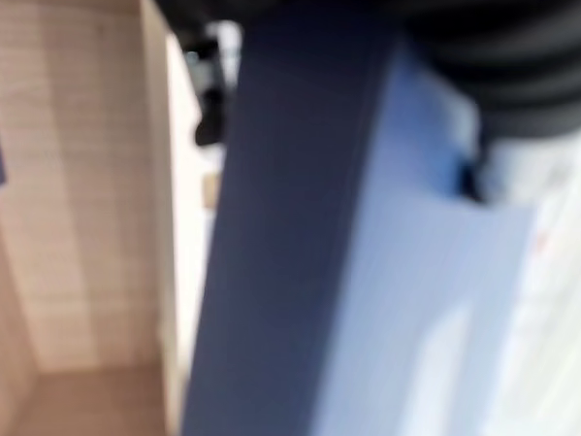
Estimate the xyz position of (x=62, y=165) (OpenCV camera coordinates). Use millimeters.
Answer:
(-310, -71, 424)

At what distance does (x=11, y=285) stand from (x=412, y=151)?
556mm

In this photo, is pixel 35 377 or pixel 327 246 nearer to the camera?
pixel 327 246

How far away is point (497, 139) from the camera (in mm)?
63

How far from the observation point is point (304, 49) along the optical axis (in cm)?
6.2

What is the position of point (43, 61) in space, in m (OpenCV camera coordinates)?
(-0.312, -0.197, 0.396)

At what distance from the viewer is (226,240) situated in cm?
7.3

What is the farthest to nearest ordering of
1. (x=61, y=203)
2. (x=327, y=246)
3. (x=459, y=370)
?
(x=61, y=203)
(x=459, y=370)
(x=327, y=246)

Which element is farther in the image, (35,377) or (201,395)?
(35,377)

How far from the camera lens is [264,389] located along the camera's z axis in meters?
0.074

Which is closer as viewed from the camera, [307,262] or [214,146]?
[307,262]

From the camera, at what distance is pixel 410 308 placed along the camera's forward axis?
0.084m

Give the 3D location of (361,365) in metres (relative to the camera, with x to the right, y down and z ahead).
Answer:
(0.018, 0.037, 0.075)

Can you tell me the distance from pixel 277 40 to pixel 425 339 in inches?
3.61

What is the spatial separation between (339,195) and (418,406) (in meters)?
0.088

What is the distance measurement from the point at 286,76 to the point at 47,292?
1.779 ft

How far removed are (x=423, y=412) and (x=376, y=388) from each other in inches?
1.60

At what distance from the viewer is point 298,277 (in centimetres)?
6.7

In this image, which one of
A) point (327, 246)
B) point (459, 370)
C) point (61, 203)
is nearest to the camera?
point (327, 246)

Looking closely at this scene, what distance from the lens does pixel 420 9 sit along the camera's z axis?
0.050 meters

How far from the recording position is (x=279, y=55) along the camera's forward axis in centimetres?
6.5

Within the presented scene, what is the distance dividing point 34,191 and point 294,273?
50.1cm

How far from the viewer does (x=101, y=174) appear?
0.438 m
